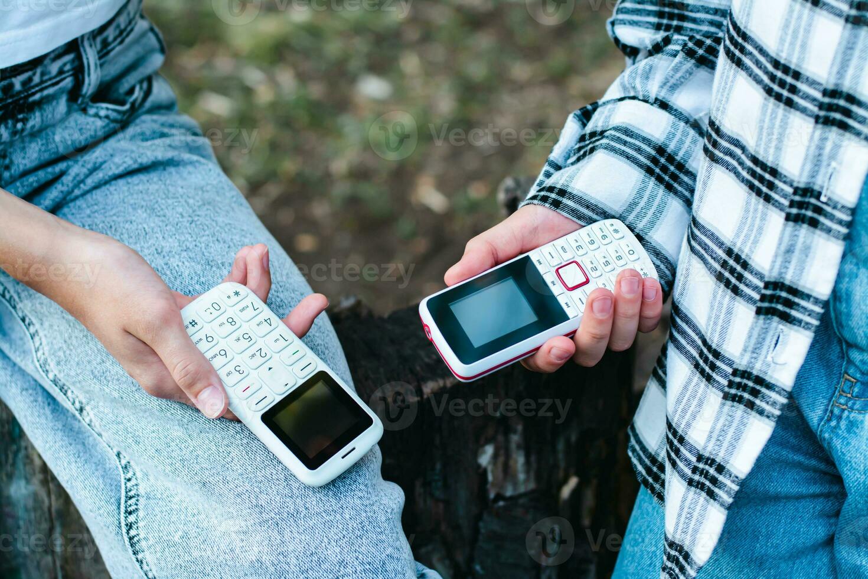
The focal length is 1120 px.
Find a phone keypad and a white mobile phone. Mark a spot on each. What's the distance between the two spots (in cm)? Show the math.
Phone keypad: at (249, 346), depth ≈ 52.5 cm
White mobile phone: at (527, 299), depth ≈ 54.0 cm
Difference in the image plane ≈ 13.4 cm
Depth difference = 54.0 - 52.5 = 1.5 cm
Straight-line distance = √(difference in the image plane² + depth difference²) = √(13.4² + 1.5²) = 13.5 cm
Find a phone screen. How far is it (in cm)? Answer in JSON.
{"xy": [496, 310], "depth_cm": 53.6}
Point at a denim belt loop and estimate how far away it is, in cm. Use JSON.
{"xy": [88, 68], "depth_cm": 55.4}
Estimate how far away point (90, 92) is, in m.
0.559
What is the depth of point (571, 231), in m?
0.562
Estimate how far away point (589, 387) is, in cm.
65.8
